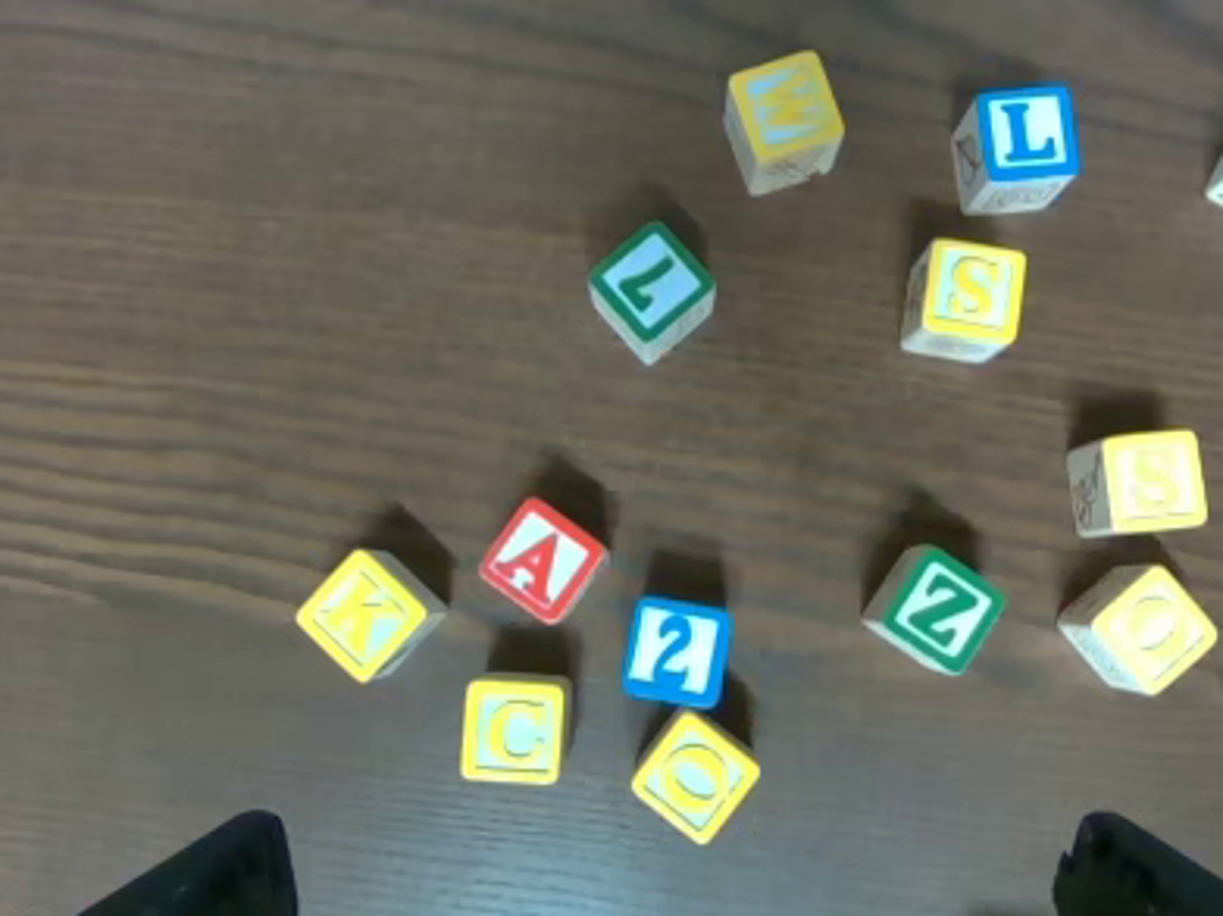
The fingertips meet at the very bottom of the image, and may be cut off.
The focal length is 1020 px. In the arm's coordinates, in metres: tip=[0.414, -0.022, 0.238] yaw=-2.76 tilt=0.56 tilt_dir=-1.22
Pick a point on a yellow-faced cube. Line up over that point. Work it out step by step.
Yellow-faced cube: at (699, 767)
Where the gripper would land: (649, 700)
Gap right in the image ≈ 0.015 m
Gap up in the image ≈ -0.020 m
Image right, in the arm's axes = (cos(yaw), sin(yaw)) = (cos(-2.76), sin(-2.76)) = (-0.928, -0.372)
Image up, in the arm's axes = (-sin(yaw), cos(yaw)) = (0.372, -0.928)
Move = gap right · image right + gap up · image up = 0.015 · (-0.928, -0.372) + (-0.020) · (0.372, -0.928) = (-0.021, 0.013) m
Goal = tip + move = (0.414, -0.022) + (-0.021, 0.013) = (0.393, -0.009) m
Distance to move = √((-0.021)² + 0.013²) = 0.025 m
Lined up before moving (within 0.02 m)? 0.025 ≥ 0.02, so no
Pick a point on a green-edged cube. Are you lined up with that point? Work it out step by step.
Green-edged cube: at (649, 279)
Where the gripper would land: (649, 700)
Gap right in the image ≈ -0.002 m
Gap up in the image ≈ 0.130 m
Image right, in the arm's axes = (cos(yaw), sin(yaw)) = (cos(-2.76), sin(-2.76)) = (-0.928, -0.372)
Image up, in the arm's axes = (-sin(yaw), cos(yaw)) = (0.372, -0.928)
Move = gap right · image right + gap up · image up = -0.002 · (-0.928, -0.372) + 0.130 · (0.372, -0.928) = (0.050, -0.120) m
Goal = tip + move = (0.414, -0.022) + (0.050, -0.120) = (0.464, -0.142) m
Distance to move = √(0.050² + (-0.120)²) = 0.130 m
Lined up (within 0.02 m)? 0.130 ≥ 0.02, so no
